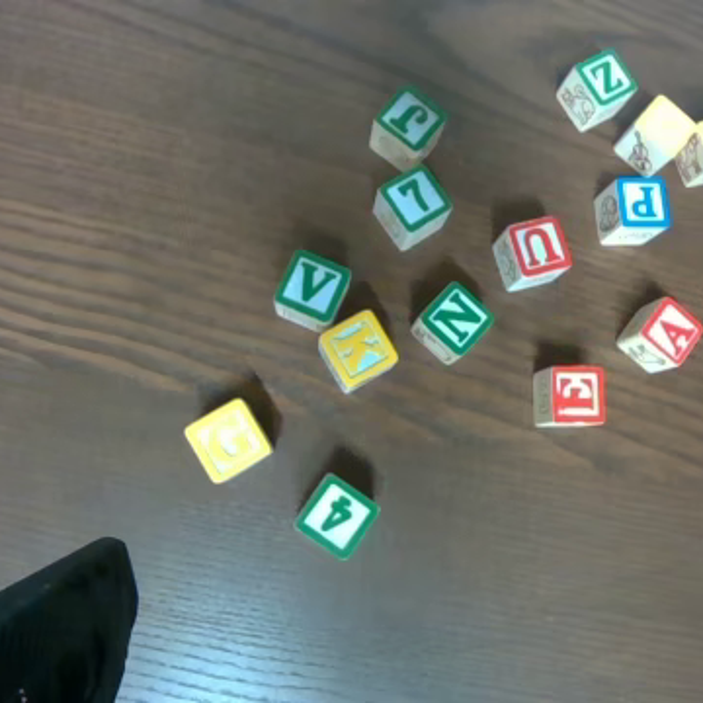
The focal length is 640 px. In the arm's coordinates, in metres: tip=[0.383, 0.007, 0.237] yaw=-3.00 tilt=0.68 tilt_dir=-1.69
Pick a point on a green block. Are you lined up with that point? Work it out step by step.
Green block: pixel (338, 514)
Where the gripper would land if it went straight down: (337, 510)
Error right in the picture ≈ 0.001 m
Error up in the picture ≈ -0.002 m
Picture right, in the arm's axes = (cos(yaw), sin(yaw)) = (cos(-3.00), sin(-3.00)) = (-0.990, -0.141)
Picture up, in the arm's axes = (-sin(yaw), cos(yaw)) = (0.141, -0.990)
Move = error right × picture right + error up × picture up = 0.001 × (-0.990, -0.141) + (-0.002) × (0.141, -0.990) = (-0.001, 0.002) m
New position = tip + move = (0.383, 0.007) + (-0.001, 0.002) = (0.382, 0.009) m
Distance to move = √((-0.001)² + 0.002²) = 0.002 m
Lined up (within 0.02 m)? 0.002 < 0.02, so yes
